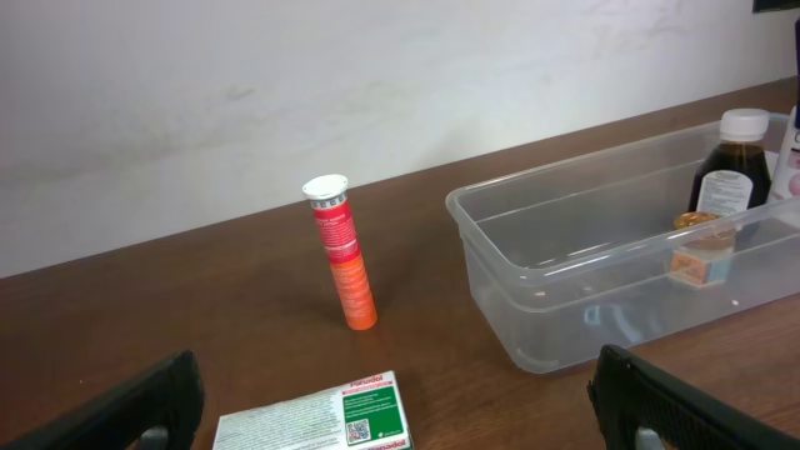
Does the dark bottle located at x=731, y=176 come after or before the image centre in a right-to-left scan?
before
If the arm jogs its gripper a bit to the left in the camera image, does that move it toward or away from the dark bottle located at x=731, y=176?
away from
